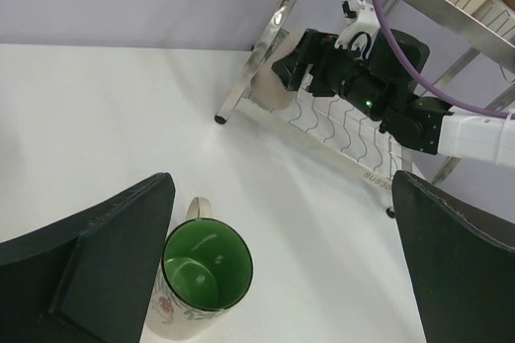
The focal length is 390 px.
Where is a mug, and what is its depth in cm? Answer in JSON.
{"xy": [207, 269], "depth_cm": 49.9}
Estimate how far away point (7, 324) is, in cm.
6.3
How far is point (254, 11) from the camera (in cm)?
80.0
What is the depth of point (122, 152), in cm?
56.4
